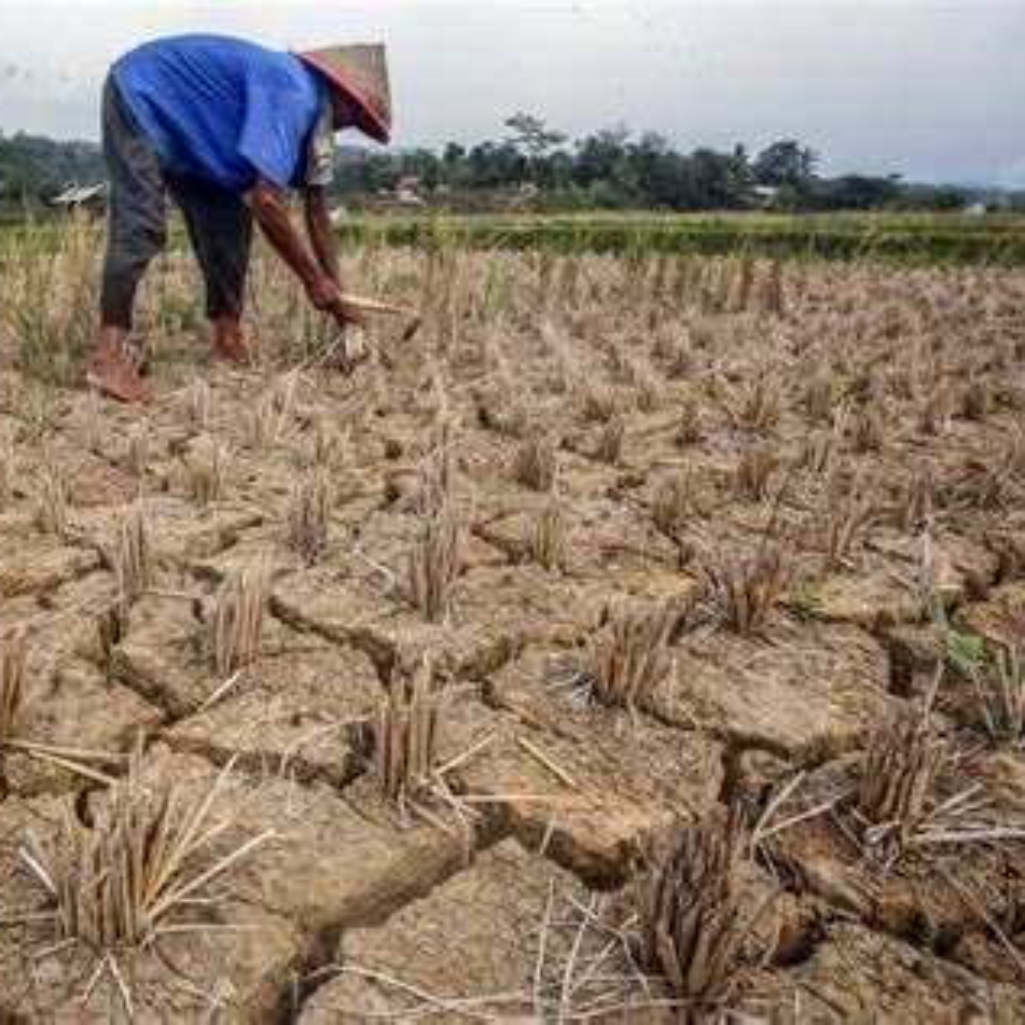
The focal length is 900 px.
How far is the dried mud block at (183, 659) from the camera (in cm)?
155.2
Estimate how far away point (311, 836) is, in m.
1.133
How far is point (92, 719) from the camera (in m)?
1.365
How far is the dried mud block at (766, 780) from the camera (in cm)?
132.4
